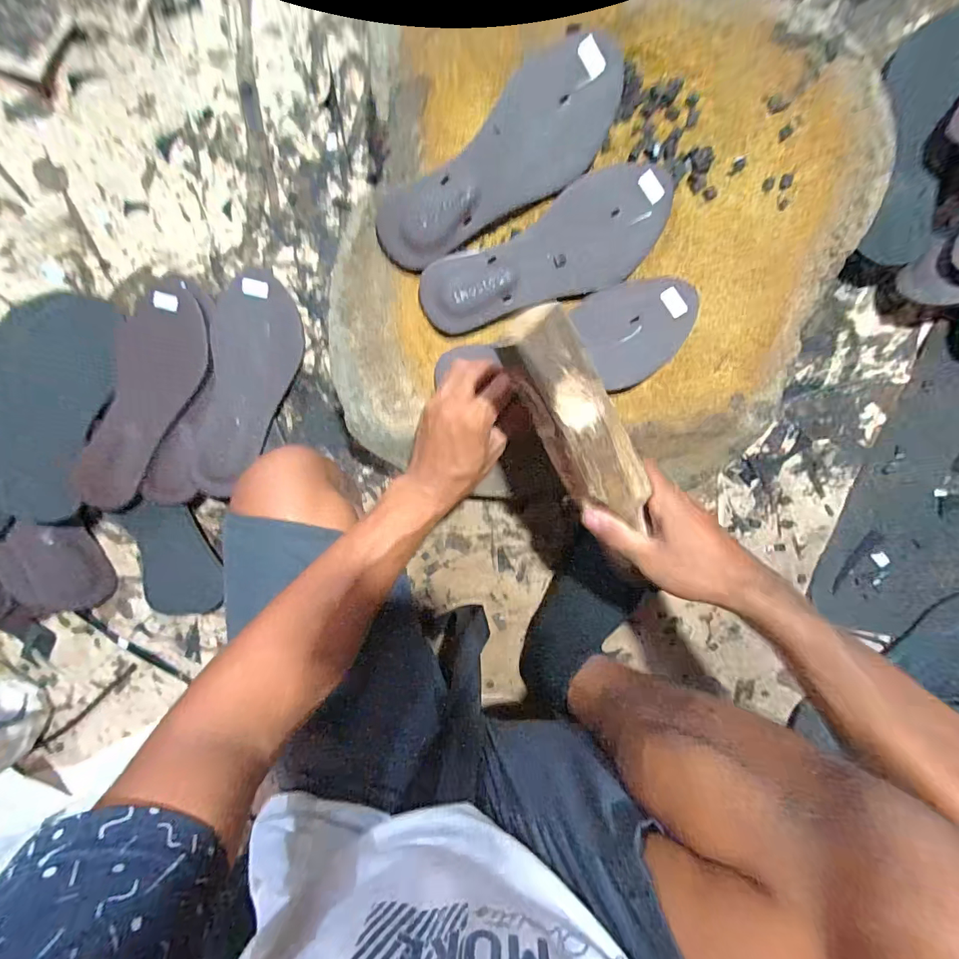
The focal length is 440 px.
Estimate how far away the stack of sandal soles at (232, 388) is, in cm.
48.3
